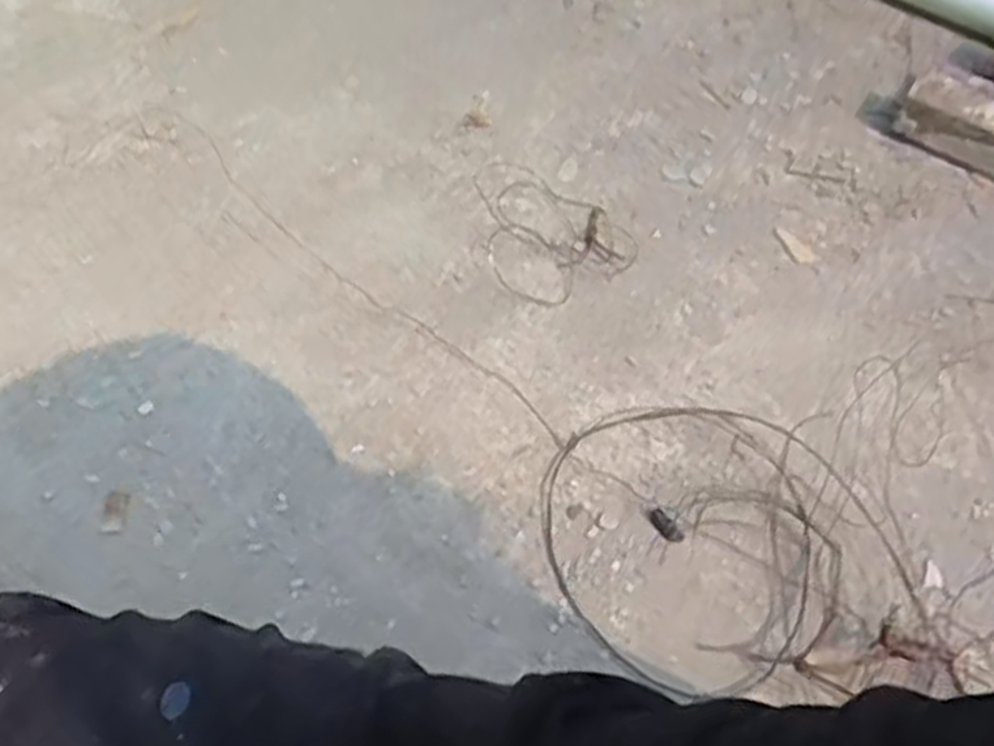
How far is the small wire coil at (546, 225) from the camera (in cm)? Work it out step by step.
Endpoints: (475, 174), (635, 261)
Physical span ≈ 12.0 cm
Span in pixels = √((635 − 475)² + (261 − 174)²) = 182 px
Focal length ≈ 1030 px
Depth = focal length × physical span / span in pixels = 1030 × 12.0 / 182 = 67.9 cm
